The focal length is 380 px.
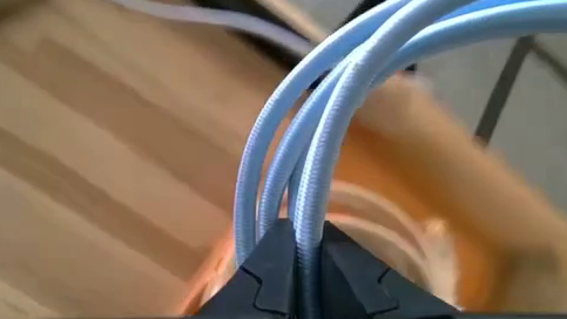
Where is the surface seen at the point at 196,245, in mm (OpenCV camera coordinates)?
(-49, 49, 212)

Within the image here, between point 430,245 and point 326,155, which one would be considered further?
point 430,245

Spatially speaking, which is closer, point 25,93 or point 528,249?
point 25,93

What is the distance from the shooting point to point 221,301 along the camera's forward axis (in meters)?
0.061

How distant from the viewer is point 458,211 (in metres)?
0.251

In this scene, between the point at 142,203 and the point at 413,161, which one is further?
the point at 413,161

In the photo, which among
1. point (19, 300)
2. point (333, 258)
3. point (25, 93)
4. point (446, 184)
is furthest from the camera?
point (446, 184)

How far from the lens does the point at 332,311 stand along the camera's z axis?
7.8 cm

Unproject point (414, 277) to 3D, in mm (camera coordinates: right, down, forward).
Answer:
(70, 63, 202)

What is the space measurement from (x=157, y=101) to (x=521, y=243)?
24.0 centimetres

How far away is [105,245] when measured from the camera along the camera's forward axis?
0.645 ft

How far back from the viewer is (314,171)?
89 mm

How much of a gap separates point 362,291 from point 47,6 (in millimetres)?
234

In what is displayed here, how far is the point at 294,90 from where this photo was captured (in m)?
0.106

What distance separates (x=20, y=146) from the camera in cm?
19.3

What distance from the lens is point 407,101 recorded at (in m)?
0.205

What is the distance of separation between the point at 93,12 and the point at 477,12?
8.23 inches

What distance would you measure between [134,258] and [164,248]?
17 millimetres

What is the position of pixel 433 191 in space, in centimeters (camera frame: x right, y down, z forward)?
(9.8, 2.1, 25.0)

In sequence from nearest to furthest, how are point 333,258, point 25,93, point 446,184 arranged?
point 333,258, point 25,93, point 446,184

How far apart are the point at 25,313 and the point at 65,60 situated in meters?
0.135

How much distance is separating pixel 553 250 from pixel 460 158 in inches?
3.31

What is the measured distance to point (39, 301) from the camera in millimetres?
181
